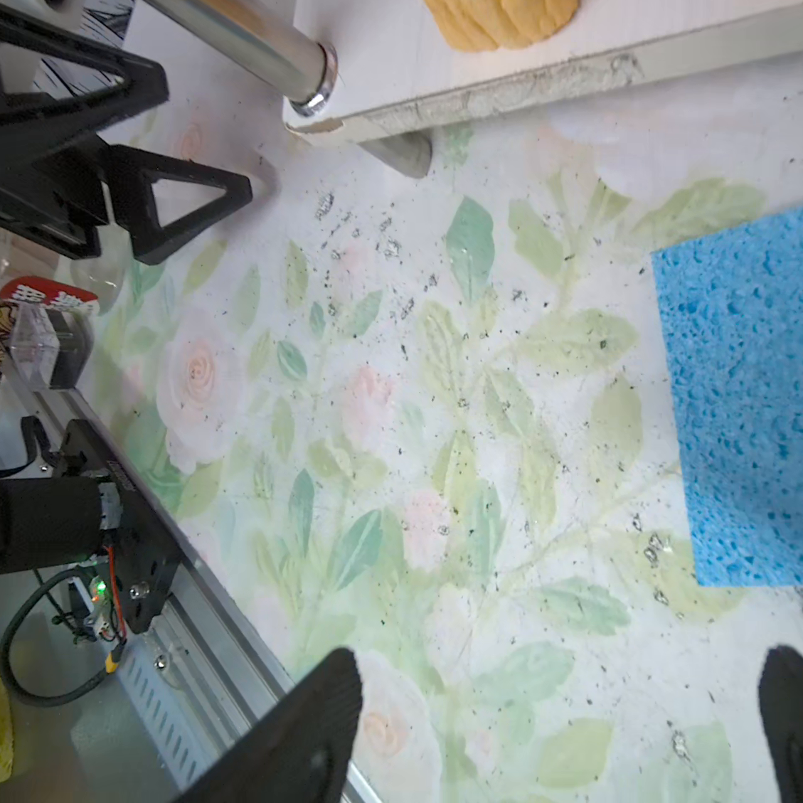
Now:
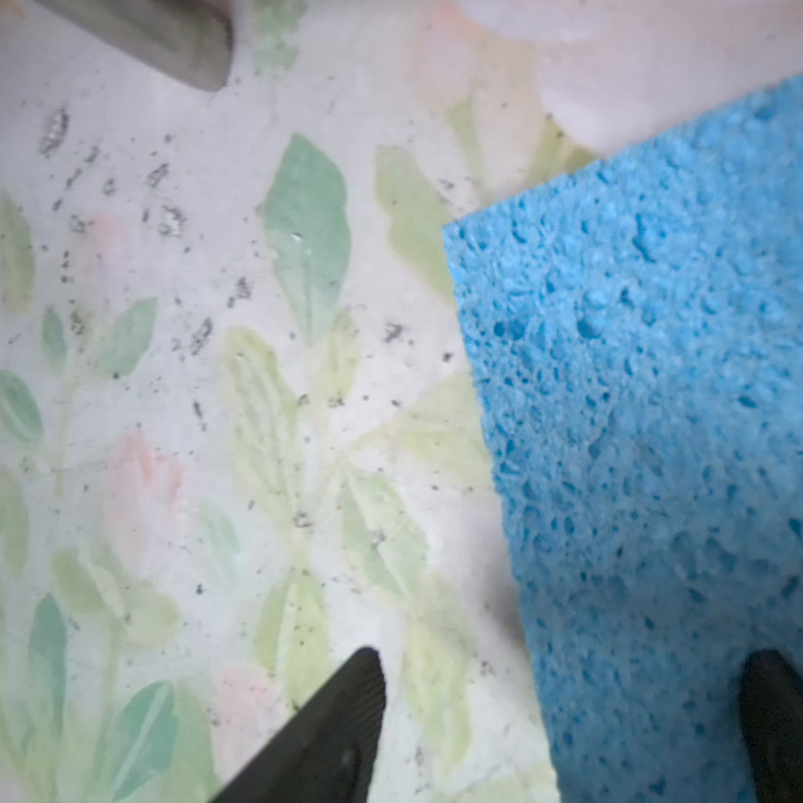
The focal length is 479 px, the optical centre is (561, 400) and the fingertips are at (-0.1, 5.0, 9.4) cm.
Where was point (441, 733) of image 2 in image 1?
[539, 510]
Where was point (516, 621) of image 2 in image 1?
[581, 440]
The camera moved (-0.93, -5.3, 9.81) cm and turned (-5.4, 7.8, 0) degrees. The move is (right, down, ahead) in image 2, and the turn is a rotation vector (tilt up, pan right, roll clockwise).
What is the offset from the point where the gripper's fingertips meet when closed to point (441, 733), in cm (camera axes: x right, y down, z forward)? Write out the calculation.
Match in image 1: (539, 510)
Lens distortion: small
Corrected for the turn = (539, 510) rotated by (5.4, -7.8, 0) degrees = (474, 465)
Disparity in y = 465 - 733 = -268 px
Pixels from centre = 465 - 400 = 65 px
Depth = (focal length · move down - pixels from centre · move ahead) / disparity = (479 · (-5.3) - 65 · 9.81) / (-268) = (-2538.7 - 637.65) / (-268) = -3176.35 / (-268) = 11.9 cm
Right of the camera ≈ -3.0 cm
Down from the camera ≈ 7.7 cm
From the fingertips = (right, down, depth) - fingertips = (-3.0, 7.7, 11.9) - (-0.1, 5.0, 9.4) = (-2.9, 2.7, 2.5) cm
Would closing now pinch that exact spot? no
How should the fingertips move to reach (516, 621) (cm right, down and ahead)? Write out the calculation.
Match in image 1: (581, 440)
Lens distortion: small
Corrected for the turn = (581, 440) rotated by (5.4, -7.8, 0) degrees = (516, 395)
Disparity in y = 395 - 621 = -226 px
Pixels from centre = 395 - 400 = -5 px
Depth = (focal length · move down - pixels from centre · move ahead) / disparity = (479 · (-5.3) - (-5) · 9.81) / (-226) = (-2538.7 - (-49.05)) / (-226) = -2489.65 / (-226) = 11.0 cm
Right of the camera ≈ -1.0 cm
Down from the camera ≈ 4.7 cm
From the fingertips = (right, down, depth) - fingertips = (-1.0, 4.7, 11.0) - (-0.1, 5.0, 9.4) = (-0.9, -0.3, 1.6) cm
Would closing now pinch that exact spot? no
